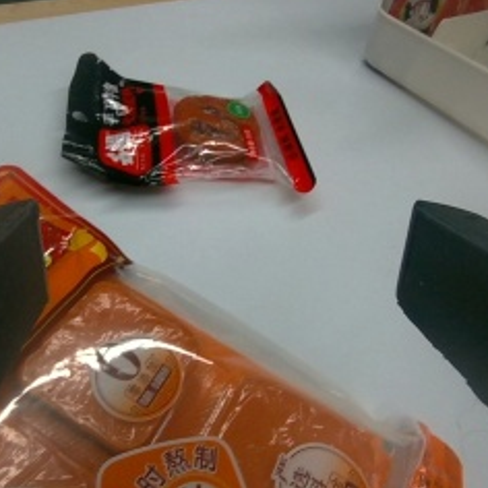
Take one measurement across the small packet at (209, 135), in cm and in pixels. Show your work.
True size ≈ 15.1 cm
Opposite edges: (67, 112), (302, 150)
Size in the image = √((302 - 67)² + (150 - 112)²) = 238 px
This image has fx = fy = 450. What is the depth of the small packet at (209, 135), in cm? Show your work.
Distance from the camera = focal length · true size / size in the image = 450 · 15.1 / 238 = 28.6 cm
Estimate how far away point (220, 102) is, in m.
0.31
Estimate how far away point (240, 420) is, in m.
0.17
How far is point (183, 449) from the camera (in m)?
0.16
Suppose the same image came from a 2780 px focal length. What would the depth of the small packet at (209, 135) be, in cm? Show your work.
Distance from the camera = focal length · true size / size in the image = 2780 · 15.1 / 238 = 176.4 cm
